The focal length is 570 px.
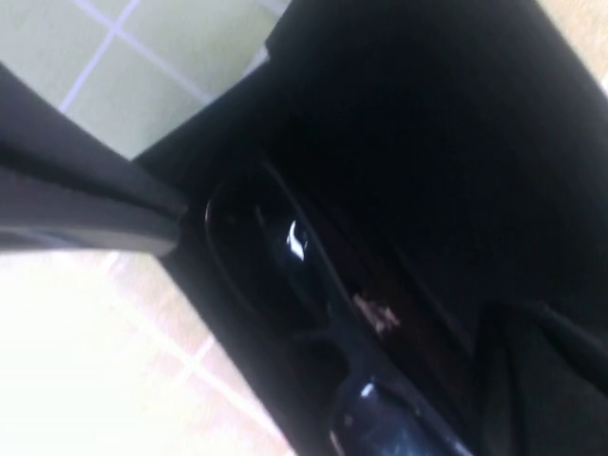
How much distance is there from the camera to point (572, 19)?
0.190m

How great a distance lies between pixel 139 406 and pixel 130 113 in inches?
4.28

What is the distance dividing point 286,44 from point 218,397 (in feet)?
0.425

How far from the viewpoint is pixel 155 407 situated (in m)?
0.216

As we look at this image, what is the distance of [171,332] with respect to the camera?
0.213 metres

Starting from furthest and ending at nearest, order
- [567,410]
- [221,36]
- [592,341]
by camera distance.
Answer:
[221,36]
[592,341]
[567,410]

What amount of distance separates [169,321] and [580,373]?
0.155 m

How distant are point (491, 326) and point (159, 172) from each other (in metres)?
0.140

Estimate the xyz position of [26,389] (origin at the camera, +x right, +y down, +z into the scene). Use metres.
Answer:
(-0.106, 0.057, 0.223)

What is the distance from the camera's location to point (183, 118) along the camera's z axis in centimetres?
21.1

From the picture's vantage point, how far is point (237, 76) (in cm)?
20.7

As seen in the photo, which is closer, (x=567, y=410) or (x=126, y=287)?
(x=567, y=410)

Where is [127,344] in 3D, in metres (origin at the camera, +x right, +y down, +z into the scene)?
(-0.065, 0.039, 0.216)

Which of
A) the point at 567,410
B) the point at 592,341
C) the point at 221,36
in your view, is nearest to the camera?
the point at 567,410

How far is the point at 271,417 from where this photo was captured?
0.680ft

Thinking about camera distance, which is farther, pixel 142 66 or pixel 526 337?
pixel 142 66

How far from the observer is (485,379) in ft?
0.371

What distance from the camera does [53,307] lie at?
22.0 centimetres

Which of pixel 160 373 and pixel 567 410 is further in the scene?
pixel 160 373

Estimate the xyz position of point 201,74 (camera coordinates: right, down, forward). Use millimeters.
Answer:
(-36, -60, 209)

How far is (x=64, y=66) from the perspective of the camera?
0.216 metres

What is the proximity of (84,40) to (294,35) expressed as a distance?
7.8 centimetres
